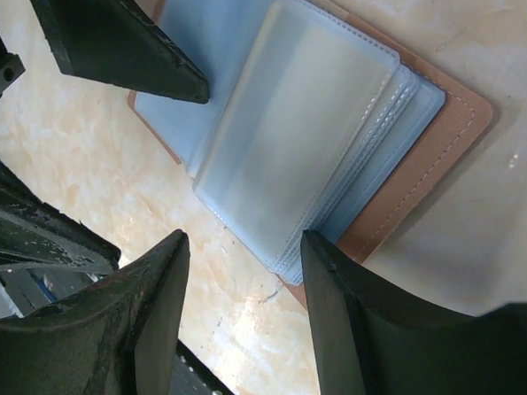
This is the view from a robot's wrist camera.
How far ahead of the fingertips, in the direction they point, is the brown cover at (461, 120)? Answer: roughly 1.1cm
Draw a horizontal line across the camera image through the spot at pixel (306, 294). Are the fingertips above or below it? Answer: above
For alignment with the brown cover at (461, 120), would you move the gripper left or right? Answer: right
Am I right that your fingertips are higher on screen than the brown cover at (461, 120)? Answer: no
